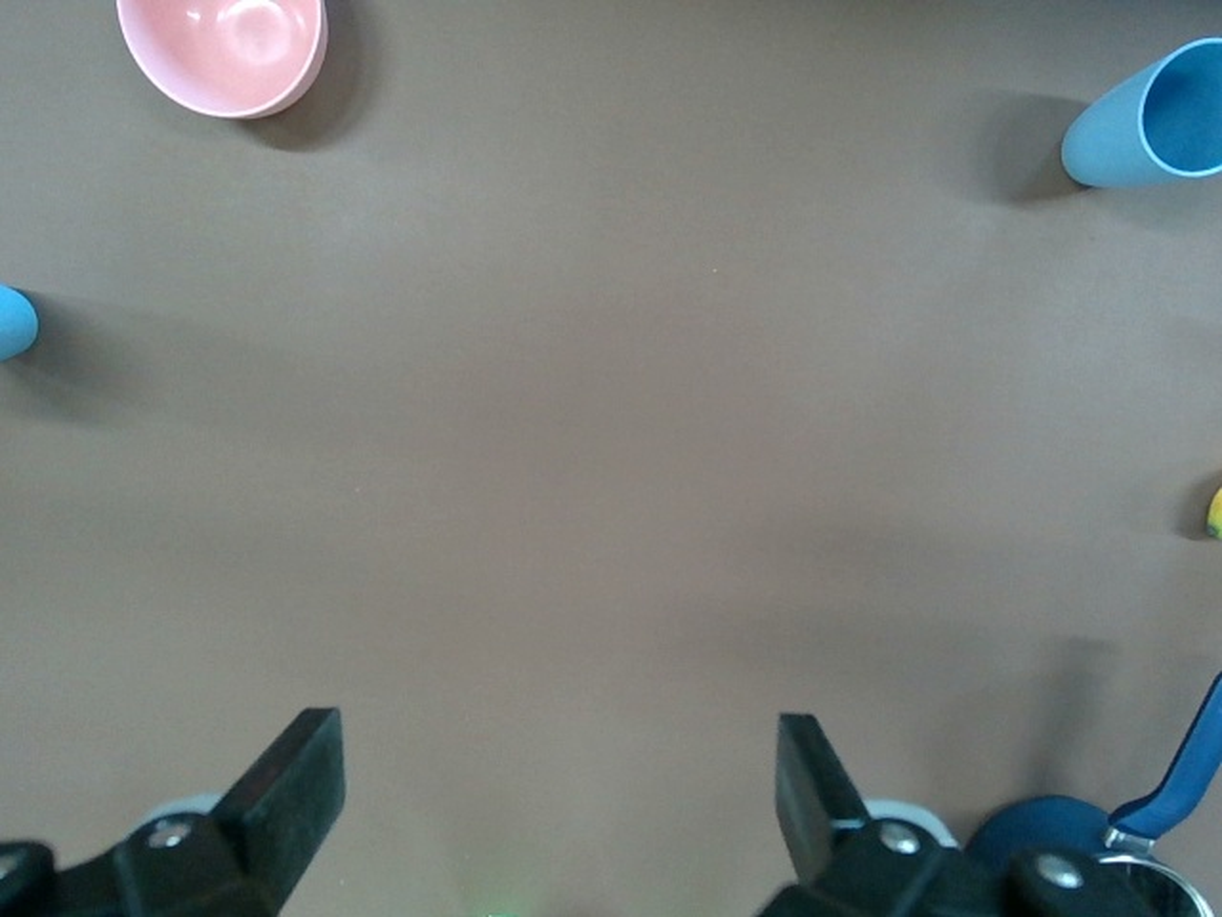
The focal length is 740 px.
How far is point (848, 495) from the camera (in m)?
0.601
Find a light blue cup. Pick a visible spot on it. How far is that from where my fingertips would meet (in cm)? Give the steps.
Where the fingertips would meet: at (567, 730), depth ≈ 16.4 cm
Light blue cup: at (20, 323), depth ≈ 56.1 cm
Ahead = object depth − fingertip depth = 56.1 − 16.4 = 39.7 cm
Right of the fingertips ≈ -44.6 cm
Down from the fingertips ≈ -16.5 cm
Distance = √(ahead² + right² + down²) = √(39.7² + (-44.6)² + (-16.5)²) = 61.9 cm
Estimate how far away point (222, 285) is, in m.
0.576
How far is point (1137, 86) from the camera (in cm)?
46.6
